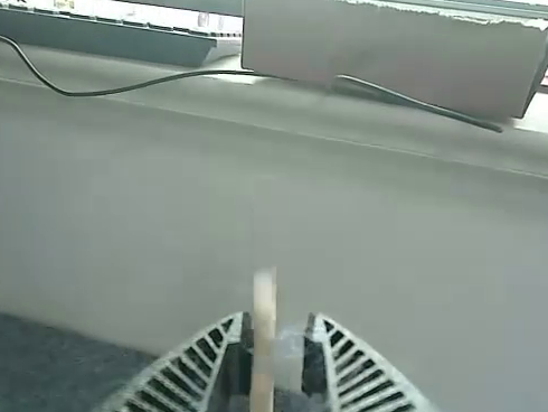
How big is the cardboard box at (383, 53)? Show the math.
Physical size ≈ 18.0 cm
Edge pixels: (242, 37), (542, 72)
Size in pixels = √((542 - 242)² + (72 - 37)²) = 302 px
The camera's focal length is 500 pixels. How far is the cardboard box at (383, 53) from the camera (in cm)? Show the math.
Depth = focal length × physical size / size in pixels = 500 × 18.0 / 302 = 29.8 cm
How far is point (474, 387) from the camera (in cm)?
41.0
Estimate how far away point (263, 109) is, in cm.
33.5
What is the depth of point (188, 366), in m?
0.106
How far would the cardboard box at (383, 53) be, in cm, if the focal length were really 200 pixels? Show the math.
Depth = focal length × physical size / size in pixels = 200 × 18.0 / 302 = 11.9 cm
